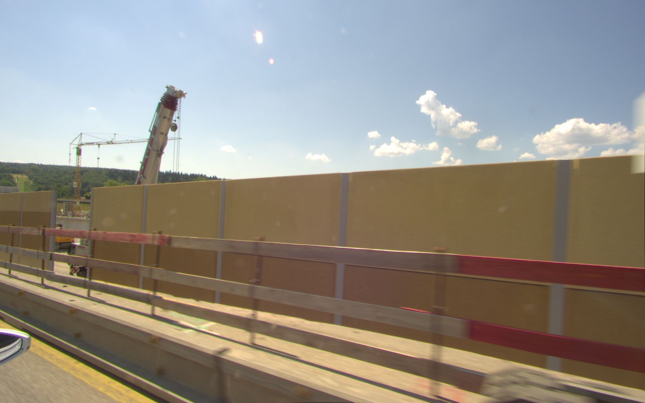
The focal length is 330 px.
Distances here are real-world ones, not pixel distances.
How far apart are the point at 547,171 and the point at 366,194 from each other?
160 inches

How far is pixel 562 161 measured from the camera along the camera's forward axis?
6642mm

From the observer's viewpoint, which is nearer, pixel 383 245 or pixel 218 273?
pixel 383 245

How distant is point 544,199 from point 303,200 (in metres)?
6.07

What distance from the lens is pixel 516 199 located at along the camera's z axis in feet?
23.1

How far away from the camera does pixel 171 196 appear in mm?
13575

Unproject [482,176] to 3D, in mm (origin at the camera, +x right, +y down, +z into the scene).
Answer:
(3575, -673, 7390)

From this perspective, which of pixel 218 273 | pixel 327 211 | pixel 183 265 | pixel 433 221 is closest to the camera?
pixel 433 221

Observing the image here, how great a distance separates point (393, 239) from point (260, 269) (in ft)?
15.5

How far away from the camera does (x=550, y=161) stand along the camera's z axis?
674cm

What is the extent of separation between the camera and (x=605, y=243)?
6.23 metres

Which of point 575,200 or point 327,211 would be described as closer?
point 575,200

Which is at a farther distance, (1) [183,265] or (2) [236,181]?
(1) [183,265]

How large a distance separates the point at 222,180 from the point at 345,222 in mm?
5263

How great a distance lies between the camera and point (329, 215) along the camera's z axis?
951 centimetres

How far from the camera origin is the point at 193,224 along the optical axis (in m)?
12.8

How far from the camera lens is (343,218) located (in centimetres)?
926

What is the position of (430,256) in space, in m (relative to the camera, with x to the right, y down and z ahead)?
(2.59, 1.12, 7.92)

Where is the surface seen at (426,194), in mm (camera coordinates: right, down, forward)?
(2514, -315, 8024)

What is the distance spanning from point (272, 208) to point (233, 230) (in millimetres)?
1878

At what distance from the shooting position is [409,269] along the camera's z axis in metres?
8.20

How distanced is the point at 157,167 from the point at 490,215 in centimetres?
2319

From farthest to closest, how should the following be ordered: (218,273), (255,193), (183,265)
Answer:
(183,265)
(218,273)
(255,193)
